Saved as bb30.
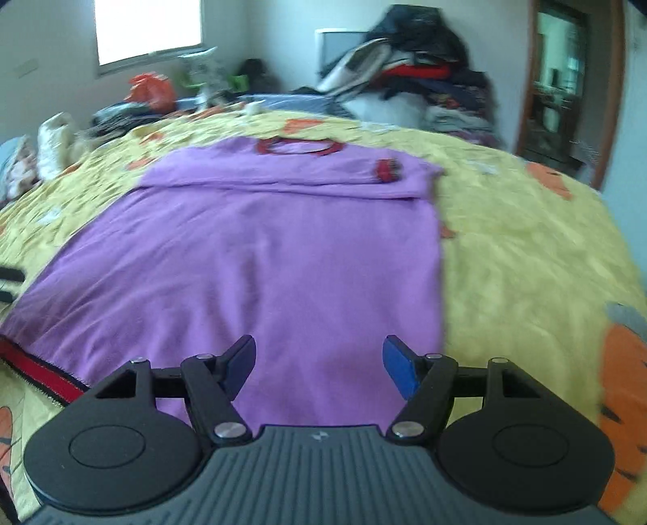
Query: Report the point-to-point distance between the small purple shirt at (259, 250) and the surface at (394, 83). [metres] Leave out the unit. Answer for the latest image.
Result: 1.94
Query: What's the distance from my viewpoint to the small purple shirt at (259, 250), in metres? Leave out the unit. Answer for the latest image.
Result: 0.29
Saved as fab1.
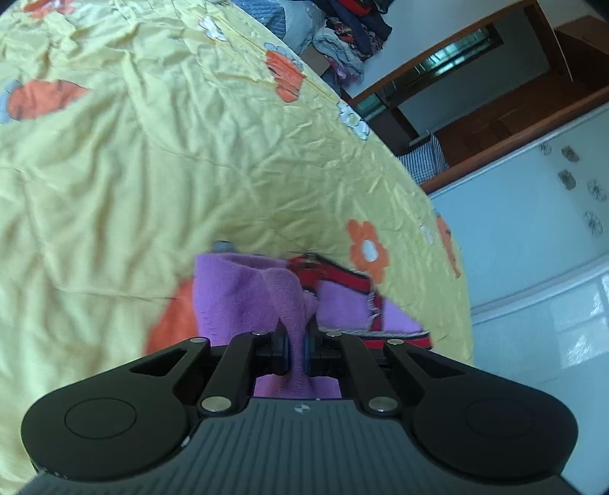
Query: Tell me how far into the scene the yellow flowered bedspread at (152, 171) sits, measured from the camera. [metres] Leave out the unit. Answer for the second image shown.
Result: 0.20
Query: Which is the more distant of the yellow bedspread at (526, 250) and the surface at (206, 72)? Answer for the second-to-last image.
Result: surface at (206, 72)
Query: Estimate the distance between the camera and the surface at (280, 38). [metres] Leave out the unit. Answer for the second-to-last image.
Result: 2.35
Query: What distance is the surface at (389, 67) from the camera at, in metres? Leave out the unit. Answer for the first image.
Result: 1.60
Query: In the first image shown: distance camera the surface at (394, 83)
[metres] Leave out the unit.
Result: 1.69
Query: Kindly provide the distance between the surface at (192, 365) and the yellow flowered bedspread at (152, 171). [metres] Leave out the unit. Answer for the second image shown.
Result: 0.19
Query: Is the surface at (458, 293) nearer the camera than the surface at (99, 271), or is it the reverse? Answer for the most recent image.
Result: surface at (99, 271)
